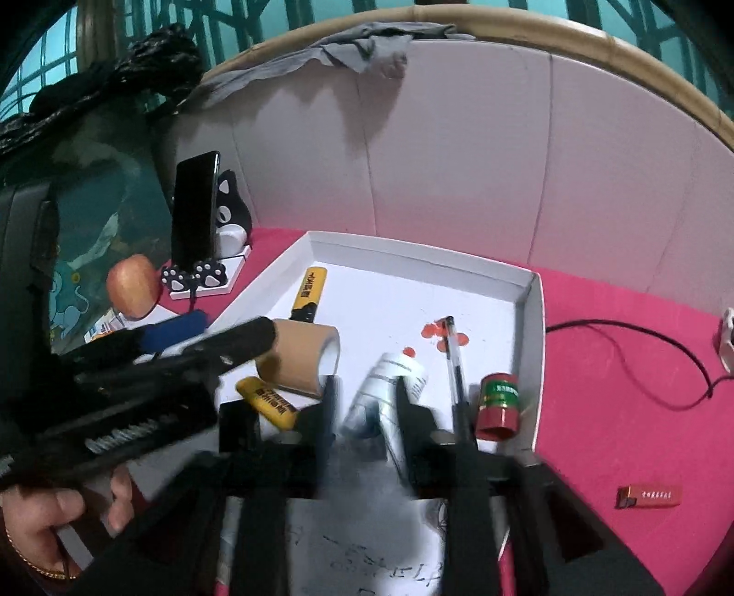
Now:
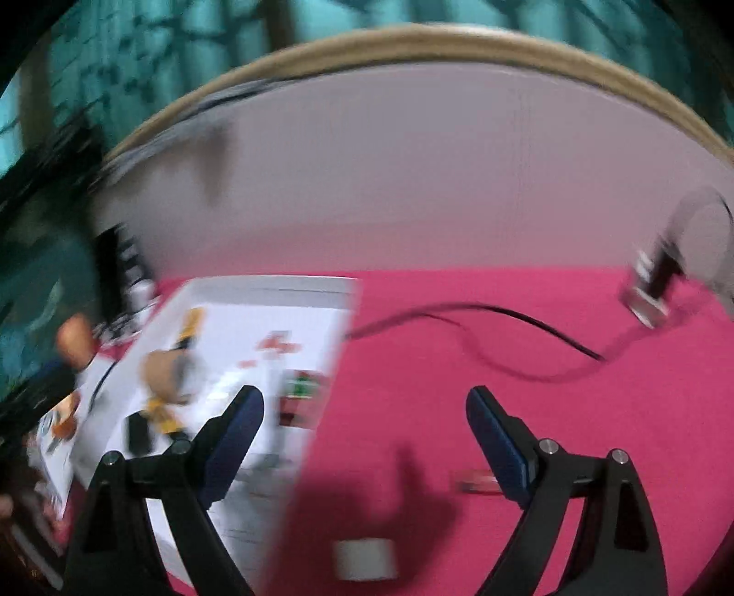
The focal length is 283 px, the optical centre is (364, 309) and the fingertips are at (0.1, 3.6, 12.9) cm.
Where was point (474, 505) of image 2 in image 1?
[636, 520]
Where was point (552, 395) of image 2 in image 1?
[679, 422]
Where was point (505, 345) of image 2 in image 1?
[648, 368]
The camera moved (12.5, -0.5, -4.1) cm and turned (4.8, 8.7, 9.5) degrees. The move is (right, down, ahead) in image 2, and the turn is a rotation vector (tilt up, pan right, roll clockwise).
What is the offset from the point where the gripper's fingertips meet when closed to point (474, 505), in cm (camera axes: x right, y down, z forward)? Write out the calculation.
Match in image 1: (636, 520)
Lens distortion: too large to triangulate
Depth by eye ≈ 15.0 cm
Right of the camera ≈ 7.6 cm
Down from the camera ≈ 13.5 cm
Offset = (right, down, depth) − fingertips = (7.6, 13.5, 15.0) − (0.1, 3.6, 12.9) = (7.5, 9.9, 2.1) cm
Between the fingers? no
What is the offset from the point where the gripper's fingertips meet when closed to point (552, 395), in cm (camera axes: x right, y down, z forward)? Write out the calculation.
Match in image 1: (679, 422)
Lens distortion: too large to triangulate
Depth by eye ≈ 19.7 cm
Right of the camera ≈ 16.2 cm
Down from the camera ≈ 7.4 cm
Offset = (right, down, depth) − fingertips = (16.2, 7.4, 19.7) − (0.1, 3.6, 12.9) = (16.1, 3.8, 6.8) cm
Between the fingers? no
